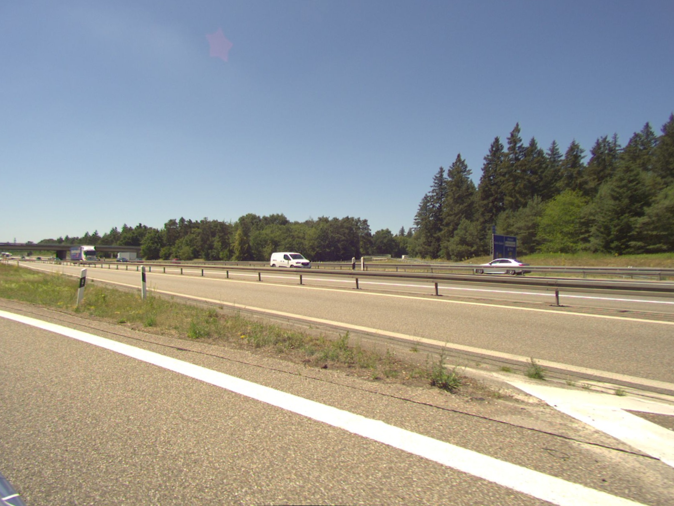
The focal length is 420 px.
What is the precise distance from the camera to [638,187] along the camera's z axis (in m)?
77.0

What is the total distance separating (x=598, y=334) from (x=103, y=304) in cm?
1062

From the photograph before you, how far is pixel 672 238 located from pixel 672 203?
6099mm

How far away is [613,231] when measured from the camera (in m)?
77.4

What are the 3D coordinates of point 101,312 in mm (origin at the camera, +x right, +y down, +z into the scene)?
(-5518, 1348, 9509)

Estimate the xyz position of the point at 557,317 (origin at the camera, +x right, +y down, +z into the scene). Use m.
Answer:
(4.92, 1.41, 9.78)

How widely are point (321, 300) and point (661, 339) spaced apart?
334 inches

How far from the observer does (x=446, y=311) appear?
1063cm

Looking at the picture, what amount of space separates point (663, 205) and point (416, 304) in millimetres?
79004

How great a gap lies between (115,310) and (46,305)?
9.20ft

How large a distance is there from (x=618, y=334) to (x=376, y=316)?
14.8ft

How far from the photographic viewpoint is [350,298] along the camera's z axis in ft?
46.7

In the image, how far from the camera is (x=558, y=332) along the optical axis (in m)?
7.81

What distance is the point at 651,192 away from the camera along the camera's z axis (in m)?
78.6

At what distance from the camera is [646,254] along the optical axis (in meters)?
74.8

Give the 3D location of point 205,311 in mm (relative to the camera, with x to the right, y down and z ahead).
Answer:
(-3197, 1376, 10023)

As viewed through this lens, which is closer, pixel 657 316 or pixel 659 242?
pixel 657 316

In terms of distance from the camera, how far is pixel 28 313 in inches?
362

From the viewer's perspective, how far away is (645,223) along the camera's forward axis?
7326 centimetres

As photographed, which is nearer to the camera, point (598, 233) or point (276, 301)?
point (276, 301)

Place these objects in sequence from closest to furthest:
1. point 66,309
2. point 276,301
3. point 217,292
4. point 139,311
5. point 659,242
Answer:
1. point 139,311
2. point 66,309
3. point 276,301
4. point 217,292
5. point 659,242

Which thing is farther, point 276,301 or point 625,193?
point 625,193

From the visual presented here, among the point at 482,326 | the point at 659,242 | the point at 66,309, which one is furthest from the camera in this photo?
the point at 659,242
